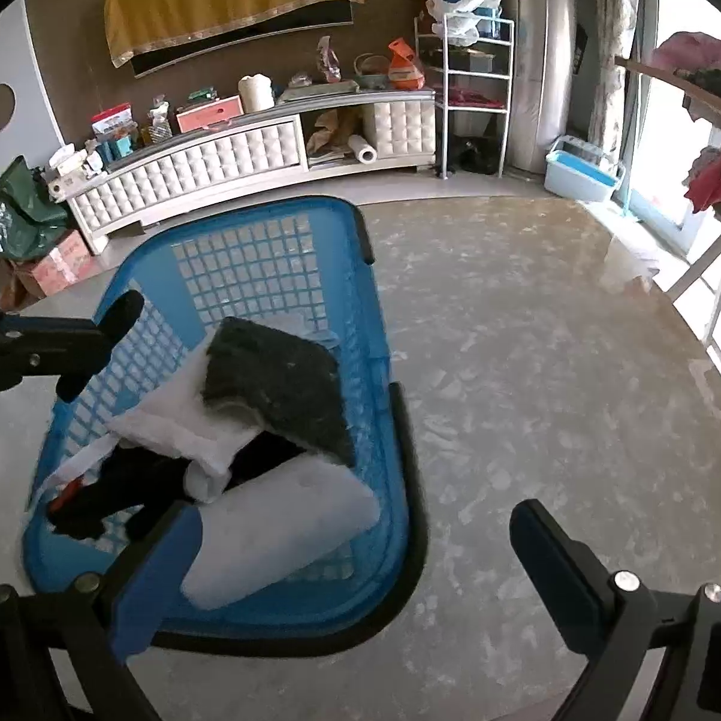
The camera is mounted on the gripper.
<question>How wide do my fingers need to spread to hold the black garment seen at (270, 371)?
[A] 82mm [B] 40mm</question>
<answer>A</answer>
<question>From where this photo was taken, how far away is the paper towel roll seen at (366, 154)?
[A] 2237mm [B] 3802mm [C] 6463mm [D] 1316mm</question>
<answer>D</answer>
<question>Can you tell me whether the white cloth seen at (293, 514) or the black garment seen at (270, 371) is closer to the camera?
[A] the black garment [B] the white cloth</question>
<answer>B</answer>
